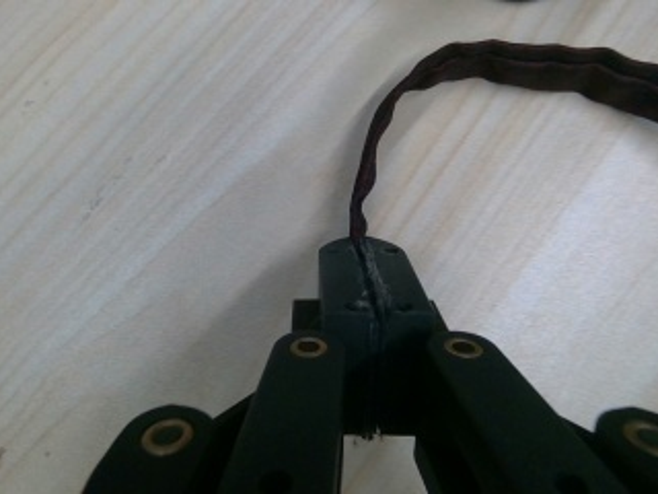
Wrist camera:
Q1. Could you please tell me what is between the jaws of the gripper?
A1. The end of a dark strap

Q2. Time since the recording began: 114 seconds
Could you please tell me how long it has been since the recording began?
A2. It has been 114 seconds since the recording began.

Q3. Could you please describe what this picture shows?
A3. A black gripper with its jaws together holds one end of a dark brown, fabric-like strap that curves away to the right over a pale wood-grain surface.

Q4. Find the depth of the strap at (502, 62). [millimetres]
A4. 115 millimetres

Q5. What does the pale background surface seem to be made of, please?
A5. Wood, or a wood-look material

